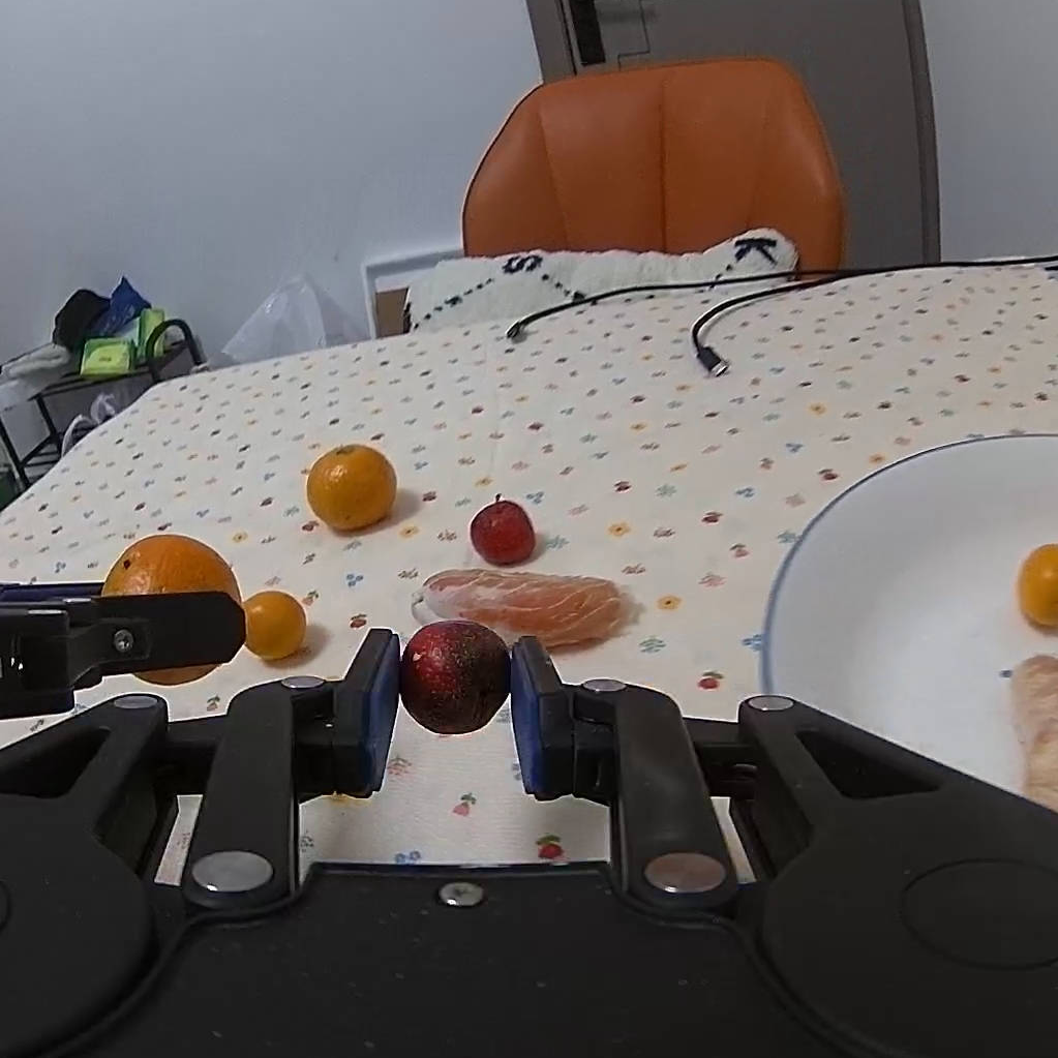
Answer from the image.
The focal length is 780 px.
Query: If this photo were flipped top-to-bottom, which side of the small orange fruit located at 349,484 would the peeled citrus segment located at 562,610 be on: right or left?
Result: right
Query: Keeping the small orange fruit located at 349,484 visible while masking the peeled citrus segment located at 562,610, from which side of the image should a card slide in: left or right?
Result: right
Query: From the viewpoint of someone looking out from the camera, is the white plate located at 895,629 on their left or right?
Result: right
